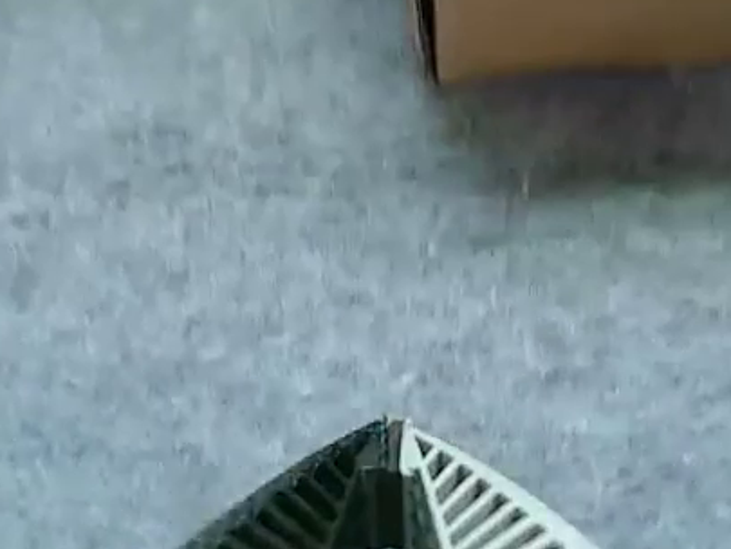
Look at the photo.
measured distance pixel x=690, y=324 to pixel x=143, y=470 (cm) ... 11.6
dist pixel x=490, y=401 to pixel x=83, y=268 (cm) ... 9.2
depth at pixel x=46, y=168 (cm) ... 19.0
